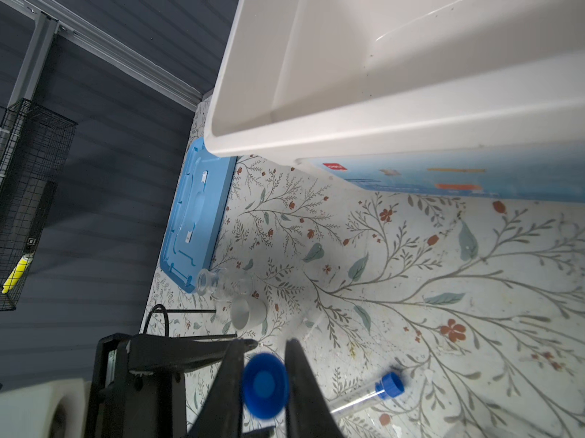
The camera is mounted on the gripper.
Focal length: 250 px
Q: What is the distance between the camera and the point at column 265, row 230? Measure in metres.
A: 0.387 m
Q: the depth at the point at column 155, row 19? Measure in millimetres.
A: 505 mm
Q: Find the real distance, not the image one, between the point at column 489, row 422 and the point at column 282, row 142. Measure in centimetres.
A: 22.4 cm
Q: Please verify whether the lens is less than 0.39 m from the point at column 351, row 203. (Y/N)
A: Y
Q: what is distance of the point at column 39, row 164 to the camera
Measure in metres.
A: 0.510 m
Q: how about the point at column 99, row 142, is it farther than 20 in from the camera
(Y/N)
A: Y
